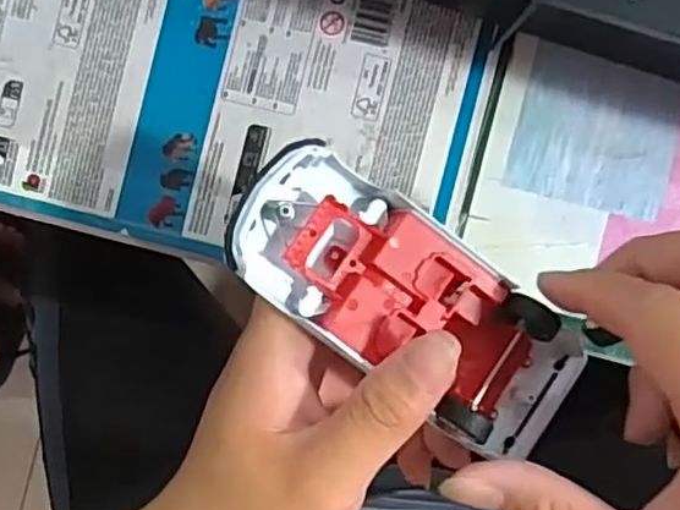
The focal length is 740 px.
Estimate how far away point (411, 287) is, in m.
0.241
